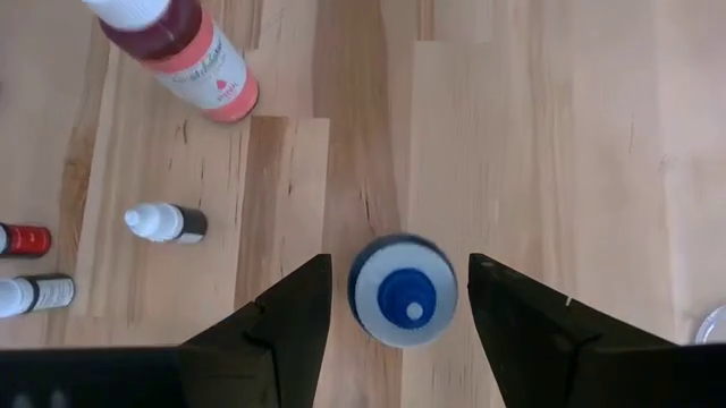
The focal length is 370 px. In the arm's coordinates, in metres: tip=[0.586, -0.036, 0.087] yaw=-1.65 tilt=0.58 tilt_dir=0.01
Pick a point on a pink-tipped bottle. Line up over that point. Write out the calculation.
Pink-tipped bottle: pixel (162, 30)
Where the gripper would land: (405, 269)
Error right in the image ≈ -0.083 m
Error up in the image ≈ 0.082 m
Image right, in the arm's axes = (cos(yaw), sin(yaw)) = (cos(-1.65), sin(-1.65)) = (-0.079, -0.997)
Image up, in the arm's axes = (-sin(yaw), cos(yaw)) = (0.997, -0.079)
Move = error right · image right + error up · image up = -0.083 · (-0.079, -0.997) + 0.082 · (0.997, -0.079) = (0.088, 0.076) m
Target = tip + move = (0.586, -0.036) + (0.088, 0.076) = (0.674, 0.040) m
Length of the move = √(0.088² + 0.076²) = 0.116 m
Already lined up (within 0.02 m)? 0.116 ≥ 0.02, so no
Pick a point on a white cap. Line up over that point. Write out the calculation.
White cap: pixel (16, 288)
Where the gripper would land: (405, 269)
Error right in the image ≈ -0.174 m
Error up in the image ≈ -0.007 m
Image right, in the arm's axes = (cos(yaw), sin(yaw)) = (cos(-1.65), sin(-1.65)) = (-0.079, -0.997)
Image up, in the arm's axes = (-sin(yaw), cos(yaw)) = (0.997, -0.079)
Move = error right · image right + error up · image up = -0.174 · (-0.079, -0.997) + (-0.007) · (0.997, -0.079) = (0.007, 0.174) m
Target = tip + move = (0.586, -0.036) + (0.007, 0.174) = (0.593, 0.138) m
Length of the move = √(0.007² + 0.174²) = 0.174 m
Already lined up (within 0.02 m)? 0.174 ≥ 0.02, so no
